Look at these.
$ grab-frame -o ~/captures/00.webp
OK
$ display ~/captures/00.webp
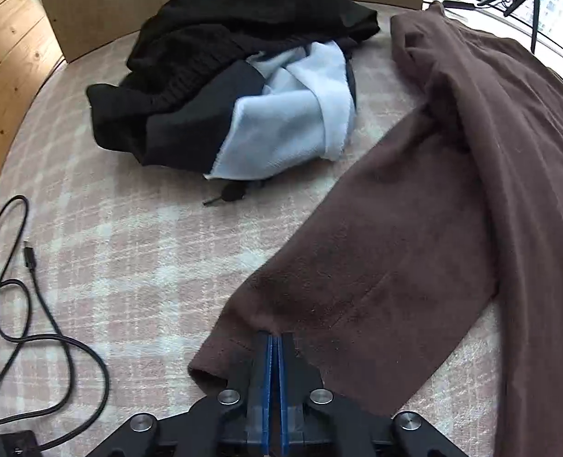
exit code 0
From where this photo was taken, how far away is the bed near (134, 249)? Roughly 15 centimetres
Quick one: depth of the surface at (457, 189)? Roughly 16 centimetres
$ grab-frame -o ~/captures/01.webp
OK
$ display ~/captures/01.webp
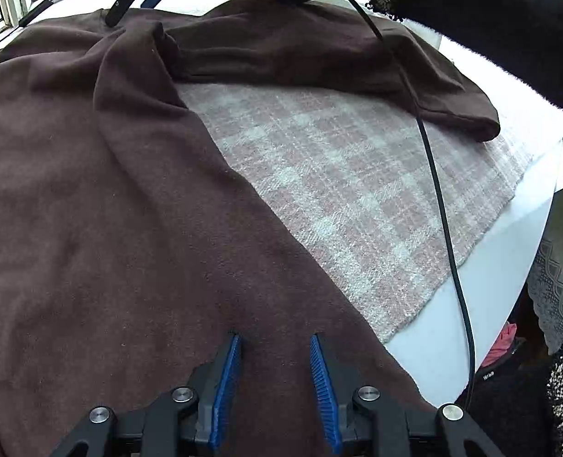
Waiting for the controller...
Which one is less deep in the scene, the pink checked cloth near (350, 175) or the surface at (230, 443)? The surface at (230, 443)
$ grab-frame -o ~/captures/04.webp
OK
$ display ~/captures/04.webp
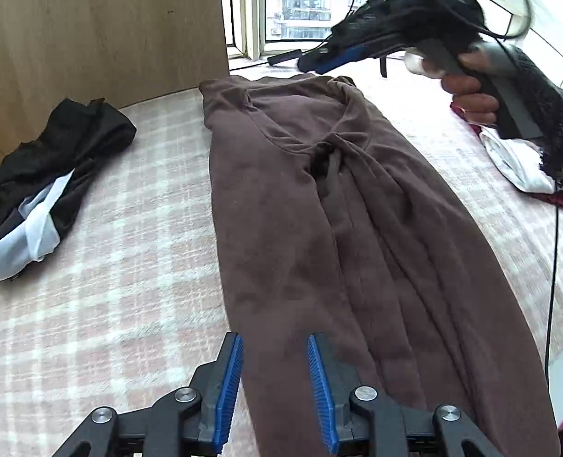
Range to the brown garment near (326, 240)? Roughly 21 centimetres
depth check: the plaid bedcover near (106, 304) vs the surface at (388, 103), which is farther The surface at (388, 103)
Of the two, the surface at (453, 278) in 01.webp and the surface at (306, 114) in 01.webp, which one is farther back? The surface at (306, 114) in 01.webp
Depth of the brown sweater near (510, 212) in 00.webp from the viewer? Roughly 13 centimetres
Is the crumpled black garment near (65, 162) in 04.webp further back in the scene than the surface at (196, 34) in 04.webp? No
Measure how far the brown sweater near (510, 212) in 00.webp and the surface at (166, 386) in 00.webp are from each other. Roughly 22 centimetres
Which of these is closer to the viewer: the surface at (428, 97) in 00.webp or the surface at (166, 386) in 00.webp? The surface at (166, 386) in 00.webp
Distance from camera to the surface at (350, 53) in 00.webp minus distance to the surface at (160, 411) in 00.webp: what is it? Roughly 10 centimetres
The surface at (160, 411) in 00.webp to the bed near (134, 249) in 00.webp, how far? Roughly 9 centimetres
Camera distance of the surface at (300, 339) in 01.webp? Roughly 12 centimetres
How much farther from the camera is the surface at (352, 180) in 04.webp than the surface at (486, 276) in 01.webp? 8 centimetres
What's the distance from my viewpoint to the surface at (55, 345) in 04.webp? Roughly 18 centimetres
